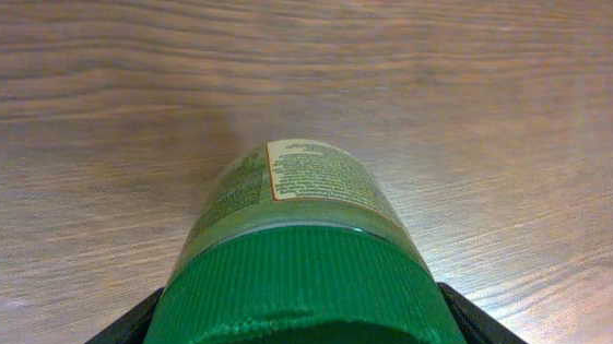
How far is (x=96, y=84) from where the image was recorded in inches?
5.43

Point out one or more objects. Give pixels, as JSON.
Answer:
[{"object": "jar", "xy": [299, 245]}]

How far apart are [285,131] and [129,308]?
105mm

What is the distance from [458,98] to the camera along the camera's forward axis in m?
0.215

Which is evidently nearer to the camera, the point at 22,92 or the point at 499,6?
the point at 22,92

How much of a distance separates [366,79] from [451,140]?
0.230 ft

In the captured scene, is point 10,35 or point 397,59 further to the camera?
point 397,59

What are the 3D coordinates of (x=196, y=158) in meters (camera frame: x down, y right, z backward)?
(-0.006, -0.048, -0.156)

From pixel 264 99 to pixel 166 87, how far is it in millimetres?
43

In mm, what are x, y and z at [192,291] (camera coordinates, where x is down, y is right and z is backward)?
(21, -20, -62)

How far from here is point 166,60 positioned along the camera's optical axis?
0.483 feet

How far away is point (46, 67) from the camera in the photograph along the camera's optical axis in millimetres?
131

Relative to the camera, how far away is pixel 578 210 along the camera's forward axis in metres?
0.280

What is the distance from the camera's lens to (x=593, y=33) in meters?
0.265

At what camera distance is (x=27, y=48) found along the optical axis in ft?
0.420

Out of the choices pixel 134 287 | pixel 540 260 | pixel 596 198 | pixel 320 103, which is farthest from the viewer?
pixel 596 198

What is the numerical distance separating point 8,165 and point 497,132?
0.845 ft

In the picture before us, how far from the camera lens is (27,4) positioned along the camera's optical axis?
12.7 cm
